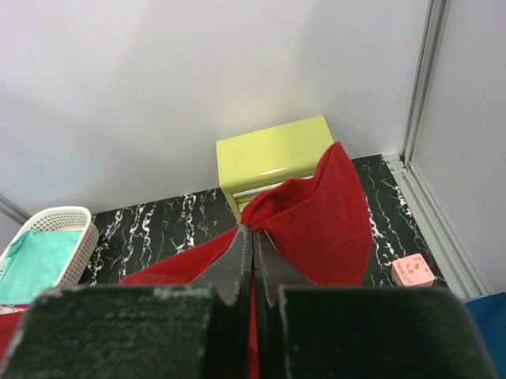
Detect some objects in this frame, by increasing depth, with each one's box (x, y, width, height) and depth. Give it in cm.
- pink box: [391, 253, 44, 34]; 61.0 cm
- turquoise cloth: [0, 229, 81, 76]; 87.7 cm
- white plastic basket: [0, 206, 99, 80]; 94.0 cm

